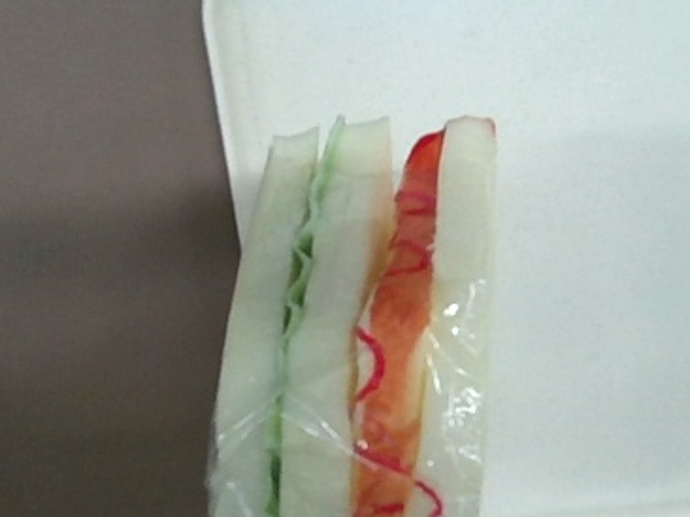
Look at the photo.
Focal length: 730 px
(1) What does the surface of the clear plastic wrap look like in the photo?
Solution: The clear plastic wrap is creased, with shiny white highlights.
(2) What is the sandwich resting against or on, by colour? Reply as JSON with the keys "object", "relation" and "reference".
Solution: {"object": "sandwich", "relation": "on", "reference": "white surface"}
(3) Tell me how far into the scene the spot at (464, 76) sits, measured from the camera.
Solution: 275 mm.
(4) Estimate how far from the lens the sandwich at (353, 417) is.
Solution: 118 mm.
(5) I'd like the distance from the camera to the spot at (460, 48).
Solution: 273 mm.
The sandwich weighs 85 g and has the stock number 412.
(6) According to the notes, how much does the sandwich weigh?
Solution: The sandwich weighs 85 g.
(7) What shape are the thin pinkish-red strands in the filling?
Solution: Curved and squiggly
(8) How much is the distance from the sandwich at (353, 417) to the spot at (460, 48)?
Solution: 190 mm.
